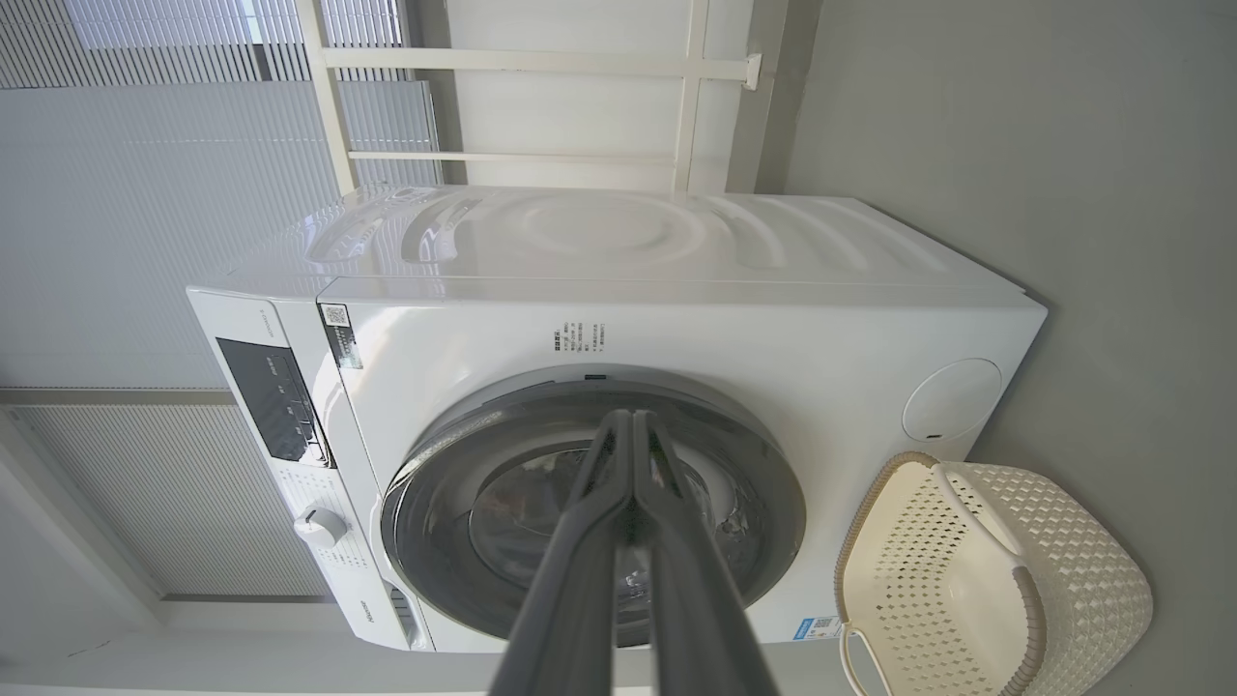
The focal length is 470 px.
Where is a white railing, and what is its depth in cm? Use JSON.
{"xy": [693, 66], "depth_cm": 97.1}
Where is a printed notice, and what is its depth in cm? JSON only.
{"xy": [582, 334], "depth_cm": 41.1}
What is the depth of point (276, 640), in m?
1.635
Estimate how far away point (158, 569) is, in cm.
169.3
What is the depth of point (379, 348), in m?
0.408
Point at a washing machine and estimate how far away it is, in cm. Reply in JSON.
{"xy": [436, 327], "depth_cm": 40.0}
